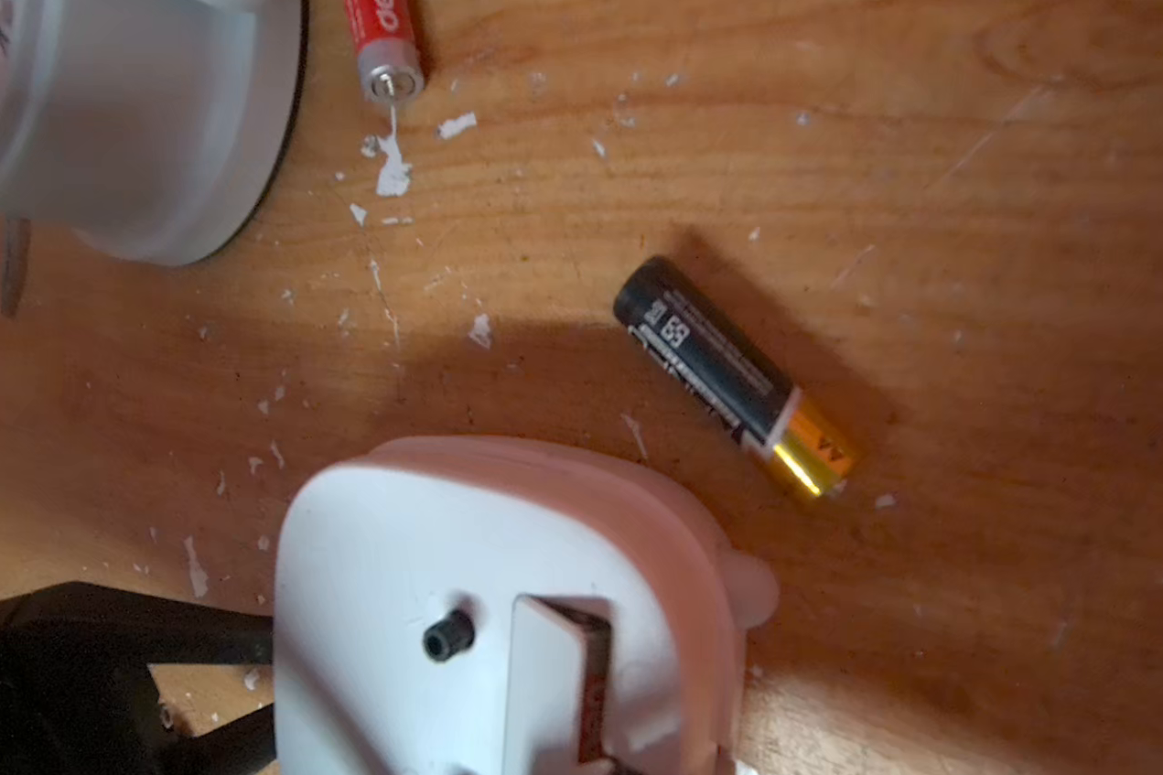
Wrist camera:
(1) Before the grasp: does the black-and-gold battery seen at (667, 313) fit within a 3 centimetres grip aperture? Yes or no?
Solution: yes
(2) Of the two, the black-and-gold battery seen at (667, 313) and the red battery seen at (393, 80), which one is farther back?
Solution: The red battery, I'd say.
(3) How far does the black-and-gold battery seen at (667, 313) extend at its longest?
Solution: Maybe 1.9 inches.
